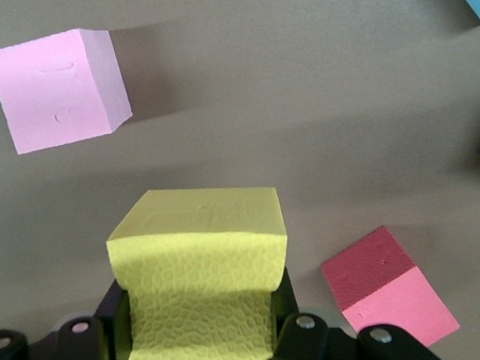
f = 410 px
<question>How far should the jaws open to grab the small matte pink foam cube seen at x=59, y=83 (m)?</question>
<answer>0.076 m.</answer>
<question>The small matte pink foam cube seen at x=59, y=83 or the yellow block: which one is nearer the camera?</question>
<answer>The yellow block.</answer>
